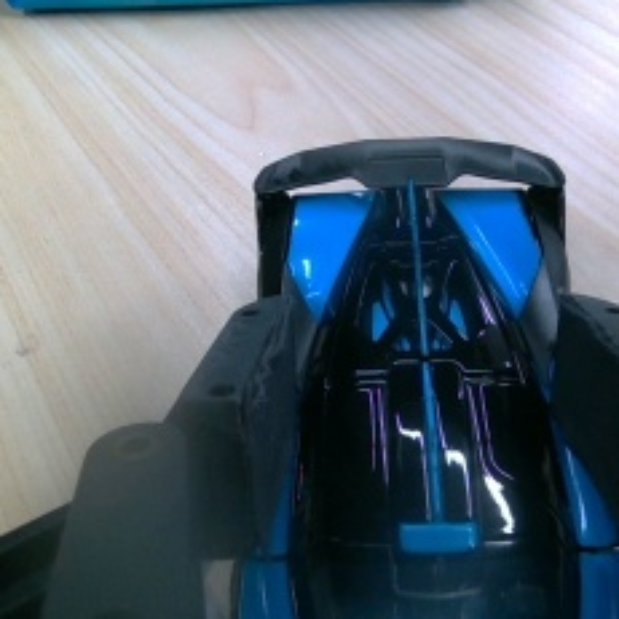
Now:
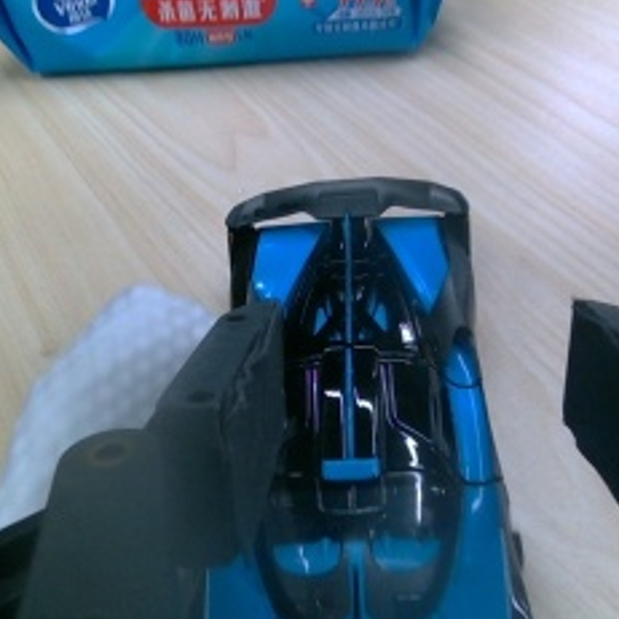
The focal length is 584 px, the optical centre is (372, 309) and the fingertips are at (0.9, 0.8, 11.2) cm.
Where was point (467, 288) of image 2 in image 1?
[563, 283]
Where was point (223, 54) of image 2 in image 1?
out of view
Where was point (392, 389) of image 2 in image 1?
[485, 420]
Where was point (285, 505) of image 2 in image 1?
[347, 581]
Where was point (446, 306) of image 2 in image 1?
[540, 308]
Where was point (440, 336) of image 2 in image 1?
[536, 348]
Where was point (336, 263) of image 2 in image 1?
[395, 246]
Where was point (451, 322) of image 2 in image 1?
[548, 330]
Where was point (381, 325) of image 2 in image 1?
[460, 331]
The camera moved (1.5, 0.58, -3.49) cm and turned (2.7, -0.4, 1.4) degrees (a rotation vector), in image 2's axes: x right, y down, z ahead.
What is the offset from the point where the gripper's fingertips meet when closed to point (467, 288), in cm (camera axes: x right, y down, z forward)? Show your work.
Same point in image 1: (563, 283)
Lens distortion: small
Corrected for the turn = (563, 283) rotated by (-2.7, 0.4, -1.4) degrees = (567, 306)
Shift in x = 567 − 467 = 100 px
Pixels from centre = 567 − 372 = 195 px
Depth = (focal length × move right − pixels from centre × move ahead) ÷ shift = (584 × 1.5 − 195 × (-3.49)) ÷ 100 = (876 − (-680.55)) ÷ 100 = 1556.55 ÷ 100 = 15.6 cm
Right of the camera = (x − centre x) × depth ÷ focal length = (467 − 372) × 15.6 ÷ 584 = 2.5 cm
Down from the camera = (y − centre y) × depth ÷ focal length = (288 − 309) × 15.6 ÷ 584 = -0.6 cm
From the fingertips = (right, down, depth) − fingertips = (2.5, -0.6, 15.6) − (0.9, 0.8, 11.2) = (1.6, -1.4, 4.4) cm
Is that point where the fingertips would close? no
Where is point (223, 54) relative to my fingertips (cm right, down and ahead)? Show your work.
Same point in image 1: out of view, so can't triangulate
Estimated depth ≈ 26.3 cm
Right of the camera = (x − centre x) × depth ÷ focal length = (223 − 372) × 26.3 ÷ 584 = -6.7 cm
Down from the camera = (y − centre y) × depth ÷ focal length = (54 − 309) × 26.3 ÷ 584 = -11.5 cm
From the fingertips = (right, down, depth) − fingertips = (-6.7, -11.5, 26.3) − (0.9, 0.8, 11.2) = (-7.6, -12.3, 15.1) cm
Is that point where the fingertips would close? no
